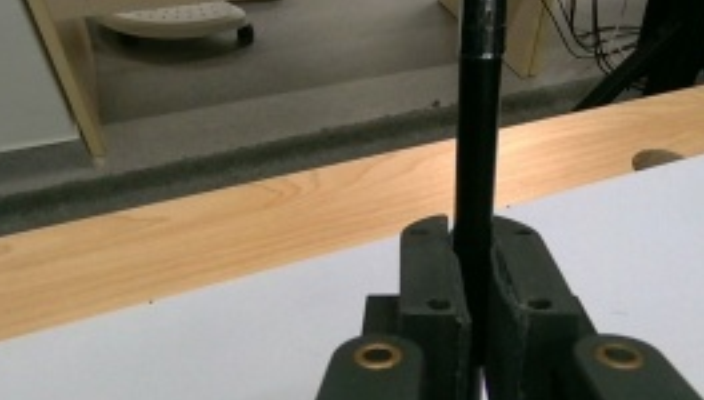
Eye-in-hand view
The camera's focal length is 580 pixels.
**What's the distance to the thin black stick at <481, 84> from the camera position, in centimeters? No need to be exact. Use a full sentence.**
The camera is separated from the thin black stick at <481, 84> by 9 centimeters.

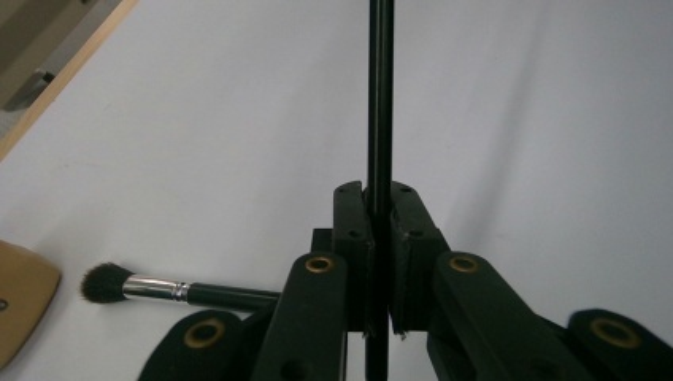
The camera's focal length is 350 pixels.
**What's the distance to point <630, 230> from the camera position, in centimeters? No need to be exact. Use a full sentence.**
The camera is separated from point <630, 230> by 13 centimeters.

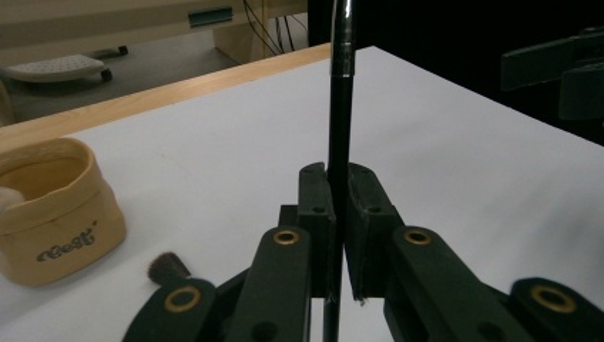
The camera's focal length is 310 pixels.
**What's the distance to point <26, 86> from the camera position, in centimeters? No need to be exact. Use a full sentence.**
The camera is separated from point <26, 86> by 158 centimeters.

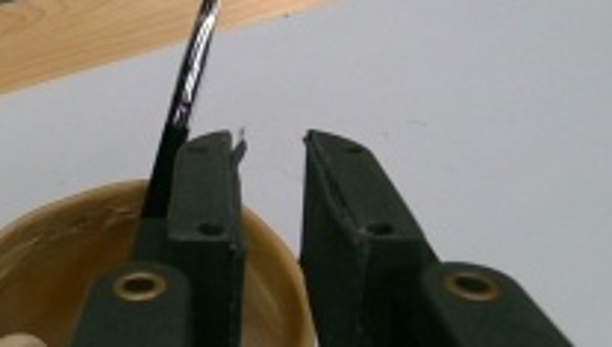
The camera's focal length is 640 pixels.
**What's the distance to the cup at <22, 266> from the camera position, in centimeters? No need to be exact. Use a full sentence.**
The camera is separated from the cup at <22, 266> by 13 centimeters.

